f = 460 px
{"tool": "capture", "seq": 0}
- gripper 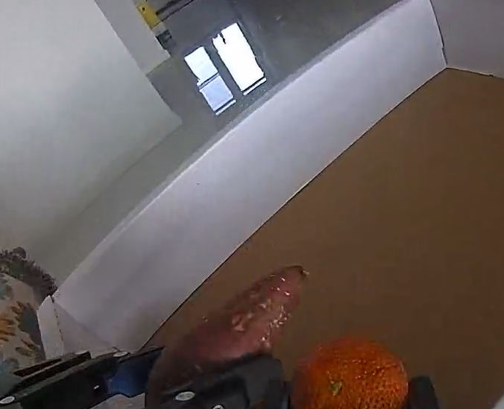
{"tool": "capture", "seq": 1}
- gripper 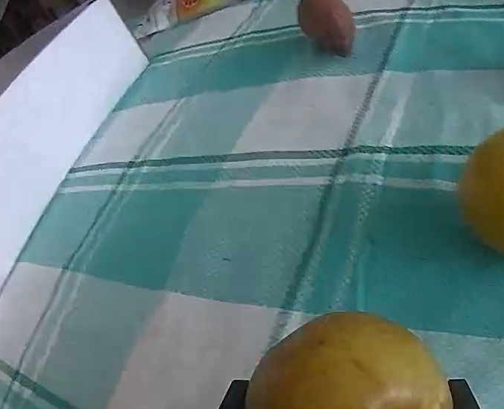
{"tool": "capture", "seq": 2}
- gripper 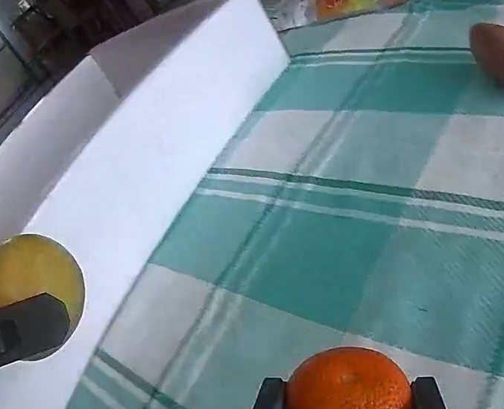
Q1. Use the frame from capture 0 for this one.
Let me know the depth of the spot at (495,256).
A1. ~0.271 metres

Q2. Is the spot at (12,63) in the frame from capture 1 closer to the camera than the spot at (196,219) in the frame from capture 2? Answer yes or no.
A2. no

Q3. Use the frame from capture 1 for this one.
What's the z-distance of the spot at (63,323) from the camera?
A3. ~0.265 metres

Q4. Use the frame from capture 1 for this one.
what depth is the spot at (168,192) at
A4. ~0.298 metres

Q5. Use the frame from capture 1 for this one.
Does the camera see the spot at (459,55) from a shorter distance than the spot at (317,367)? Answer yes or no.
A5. no

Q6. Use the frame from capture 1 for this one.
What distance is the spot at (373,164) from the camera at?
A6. ~0.228 metres

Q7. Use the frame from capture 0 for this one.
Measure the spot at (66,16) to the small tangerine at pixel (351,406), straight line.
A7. ~1.971 metres

